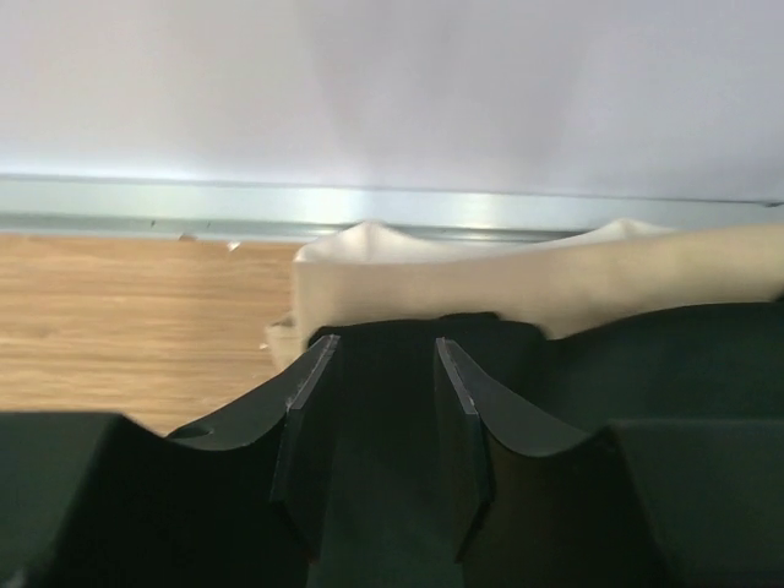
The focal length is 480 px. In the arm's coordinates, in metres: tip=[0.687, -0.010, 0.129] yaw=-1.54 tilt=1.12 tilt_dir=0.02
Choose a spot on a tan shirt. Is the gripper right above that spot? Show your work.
Tan shirt: pixel (490, 276)
Where the gripper would land: (384, 363)
Error right in the image: about 0.047 m
Error up in the image: about 0.042 m
Image right, in the arm's axes = (cos(yaw), sin(yaw)) = (cos(-1.54), sin(-1.54)) = (0.031, -1.000)
Image up, in the arm's axes = (-sin(yaw), cos(yaw)) = (1.000, 0.031)
Move = error right * image right + error up * image up = 0.047 * (0.031, -1.000) + 0.042 * (1.000, 0.031) = (0.043, -0.046) m
Target = tip + move = (0.687, -0.010) + (0.043, -0.046) = (0.730, -0.056) m
Distance to move = sqrt(0.043^2 + (-0.046)^2) = 0.063 m
Lined up (within 0.02 m)? 0.063 >= 0.02, so no
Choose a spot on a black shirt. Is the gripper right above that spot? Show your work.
Black shirt: pixel (662, 355)
Where the gripper would land: (384, 363)
Error right in the image: about 0.104 m
Error up in the image: about 0.002 m
Image right, in the arm's axes = (cos(yaw), sin(yaw)) = (cos(-1.54), sin(-1.54)) = (0.031, -1.000)
Image up, in the arm's axes = (-sin(yaw), cos(yaw)) = (1.000, 0.031)
Move = error right * image right + error up * image up = 0.104 * (0.031, -1.000) + 0.002 * (1.000, 0.031) = (0.005, -0.104) m
Target = tip + move = (0.687, -0.010) + (0.005, -0.104) = (0.692, -0.114) m
Distance to move = sqrt(0.005^2 + (-0.104)^2) = 0.104 m
Lined up (within 0.02 m)? 0.104 >= 0.02, so no
